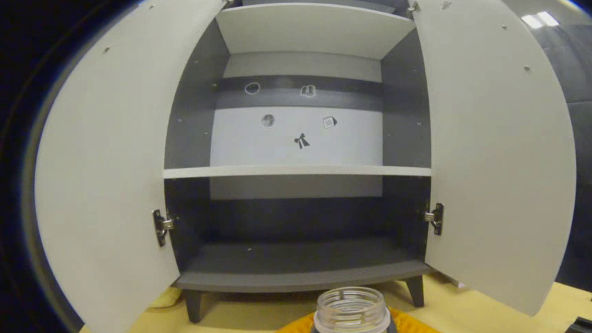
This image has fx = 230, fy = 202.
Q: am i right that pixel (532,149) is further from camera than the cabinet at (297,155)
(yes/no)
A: No.
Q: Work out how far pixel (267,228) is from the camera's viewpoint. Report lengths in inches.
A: 21.8 inches.
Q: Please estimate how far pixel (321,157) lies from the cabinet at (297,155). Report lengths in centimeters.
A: 7.0 centimeters.
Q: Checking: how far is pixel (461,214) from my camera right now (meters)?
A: 0.243 meters.
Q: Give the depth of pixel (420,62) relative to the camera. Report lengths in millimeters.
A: 369 millimeters.
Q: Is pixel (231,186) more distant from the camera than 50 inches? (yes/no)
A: No.
